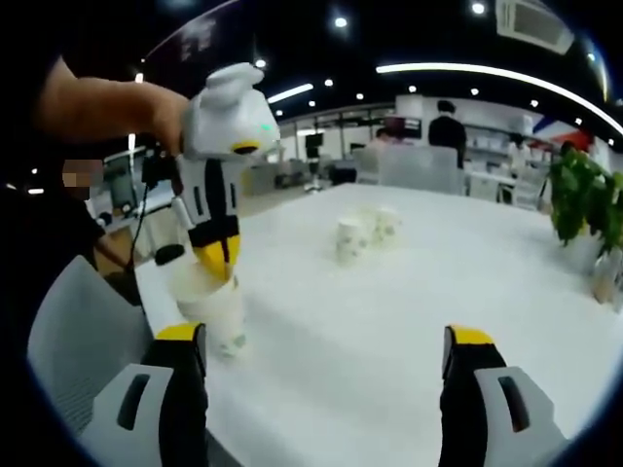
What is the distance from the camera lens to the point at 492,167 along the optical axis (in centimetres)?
326.2

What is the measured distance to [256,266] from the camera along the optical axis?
40.3 centimetres

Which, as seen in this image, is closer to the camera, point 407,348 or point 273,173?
point 407,348

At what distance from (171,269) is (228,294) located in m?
0.362

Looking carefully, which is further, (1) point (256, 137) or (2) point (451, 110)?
(2) point (451, 110)

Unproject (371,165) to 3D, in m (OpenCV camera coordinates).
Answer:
(0.610, -0.860, 2.360)

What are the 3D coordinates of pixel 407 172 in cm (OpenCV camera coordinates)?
(48.7, -36.1, 105.5)

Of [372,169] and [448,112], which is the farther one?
[372,169]

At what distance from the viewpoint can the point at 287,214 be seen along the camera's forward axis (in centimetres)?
73.1

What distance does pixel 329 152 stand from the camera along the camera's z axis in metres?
5.659

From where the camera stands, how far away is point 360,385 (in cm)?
16.4

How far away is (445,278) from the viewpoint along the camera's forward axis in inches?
12.19

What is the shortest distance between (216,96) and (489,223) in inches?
30.43

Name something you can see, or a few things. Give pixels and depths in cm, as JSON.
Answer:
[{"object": "table", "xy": [389, 321], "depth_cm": 24.4}]

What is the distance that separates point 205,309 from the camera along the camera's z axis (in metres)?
0.149

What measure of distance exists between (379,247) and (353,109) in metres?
5.797

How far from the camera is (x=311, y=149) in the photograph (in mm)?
4603

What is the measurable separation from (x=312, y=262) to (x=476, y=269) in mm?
334
